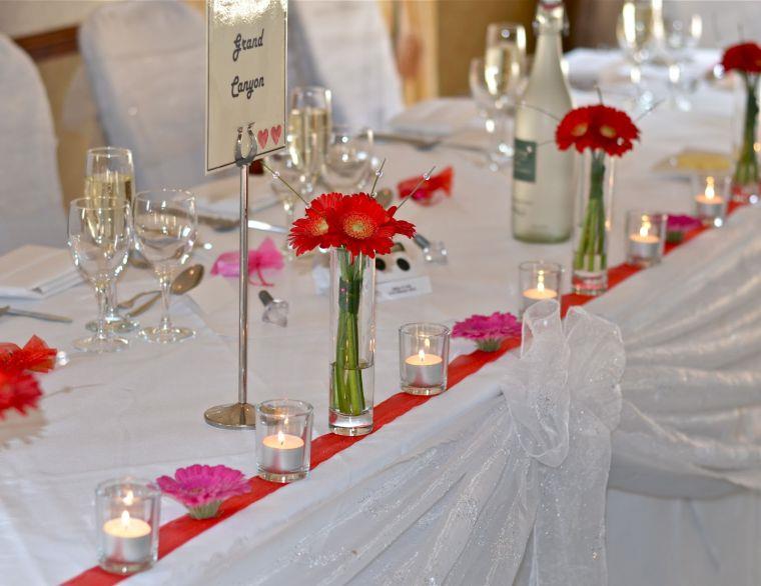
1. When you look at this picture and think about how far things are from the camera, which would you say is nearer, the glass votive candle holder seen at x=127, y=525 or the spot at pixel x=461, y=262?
The glass votive candle holder seen at x=127, y=525
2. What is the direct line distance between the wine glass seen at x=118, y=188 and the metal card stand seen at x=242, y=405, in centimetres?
About 48.9 cm
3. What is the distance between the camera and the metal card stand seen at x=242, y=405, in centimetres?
About 168.1 cm
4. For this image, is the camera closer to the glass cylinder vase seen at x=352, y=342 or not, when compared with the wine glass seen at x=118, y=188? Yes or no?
Yes
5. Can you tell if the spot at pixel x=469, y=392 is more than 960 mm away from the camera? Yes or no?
Yes
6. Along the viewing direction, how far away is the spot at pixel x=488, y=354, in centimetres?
About 188.1 cm
